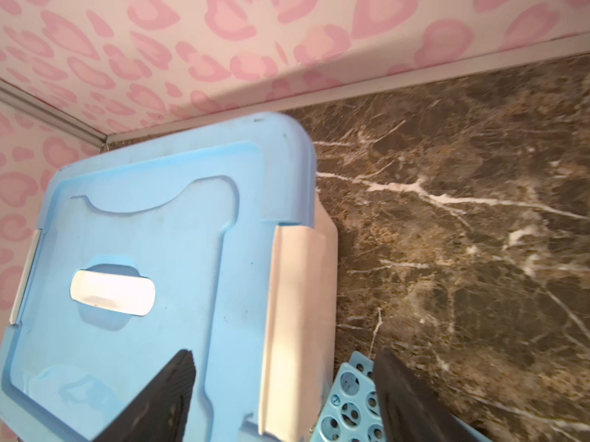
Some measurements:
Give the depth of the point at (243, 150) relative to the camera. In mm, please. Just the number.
162
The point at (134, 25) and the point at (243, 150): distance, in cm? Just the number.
32.0
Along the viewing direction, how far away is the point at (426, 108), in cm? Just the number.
30.1
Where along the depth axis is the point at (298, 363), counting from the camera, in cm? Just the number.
12.8
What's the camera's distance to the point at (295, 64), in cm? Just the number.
35.3
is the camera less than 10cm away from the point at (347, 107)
Nope.
